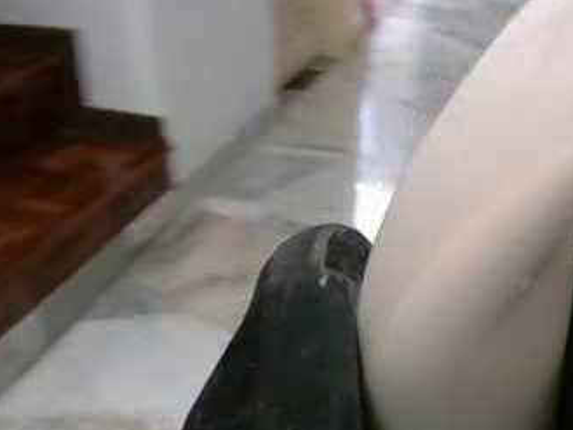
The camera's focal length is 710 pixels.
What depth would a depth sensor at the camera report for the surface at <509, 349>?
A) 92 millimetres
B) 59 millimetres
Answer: B
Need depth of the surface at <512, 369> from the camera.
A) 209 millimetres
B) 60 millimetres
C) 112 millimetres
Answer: B
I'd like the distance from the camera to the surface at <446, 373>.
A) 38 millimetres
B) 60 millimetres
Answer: B
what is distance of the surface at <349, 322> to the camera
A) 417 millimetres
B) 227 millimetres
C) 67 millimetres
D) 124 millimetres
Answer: C
